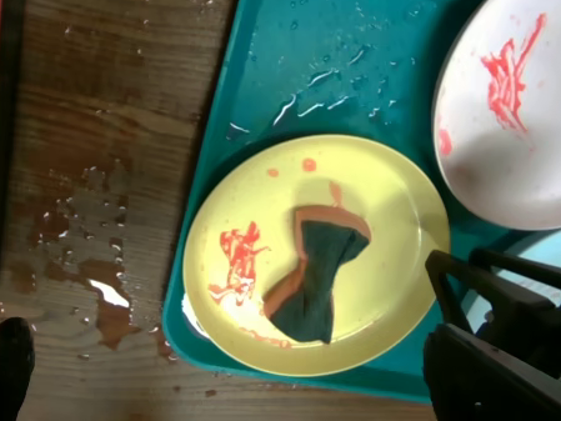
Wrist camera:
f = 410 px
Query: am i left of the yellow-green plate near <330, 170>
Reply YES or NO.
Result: YES
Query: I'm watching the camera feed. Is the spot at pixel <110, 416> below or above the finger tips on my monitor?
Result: below
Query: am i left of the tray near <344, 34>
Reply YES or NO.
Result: YES
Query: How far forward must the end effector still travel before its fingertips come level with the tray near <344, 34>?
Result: 19.9 cm
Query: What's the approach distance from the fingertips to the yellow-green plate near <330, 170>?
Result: 18.6 cm
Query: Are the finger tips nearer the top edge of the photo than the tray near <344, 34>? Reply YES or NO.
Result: NO
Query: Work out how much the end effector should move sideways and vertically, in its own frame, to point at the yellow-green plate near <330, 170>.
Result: right by 6.9 cm, then down by 3.3 cm
